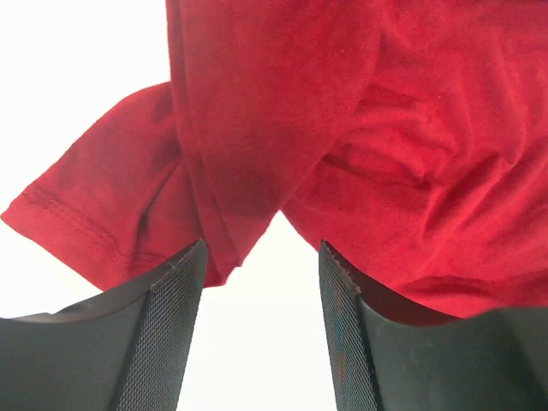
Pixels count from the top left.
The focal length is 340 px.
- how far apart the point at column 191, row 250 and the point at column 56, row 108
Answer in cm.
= 9.1
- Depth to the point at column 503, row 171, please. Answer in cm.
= 24.0
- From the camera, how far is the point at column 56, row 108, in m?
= 0.149
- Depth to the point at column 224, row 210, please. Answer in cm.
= 17.3
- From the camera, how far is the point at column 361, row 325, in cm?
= 7.1
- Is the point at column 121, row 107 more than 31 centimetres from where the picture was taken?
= No.
